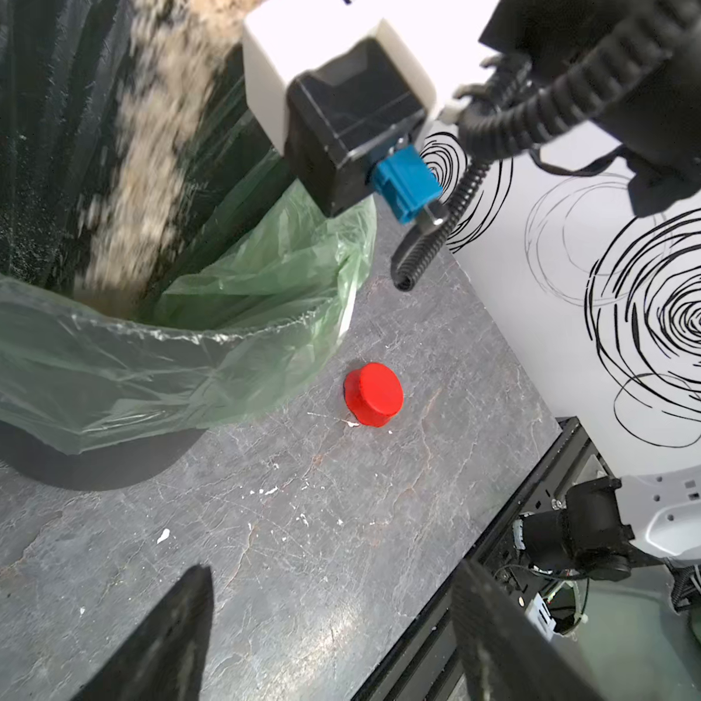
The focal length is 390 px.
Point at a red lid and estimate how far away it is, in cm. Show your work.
Pixel: (372, 385)
Endpoints: (356, 370), (391, 417)
Apparent size = √((391 - 356)² + (417 - 370)²) = 59 px
Physical size ≈ 6.5 cm
Distance from the camera = focal length × physical size / apparent size = 390 × 6.5 / 59 = 43.0 cm
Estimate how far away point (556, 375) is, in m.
0.73
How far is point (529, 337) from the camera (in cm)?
74.3
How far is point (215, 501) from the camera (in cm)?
34.2
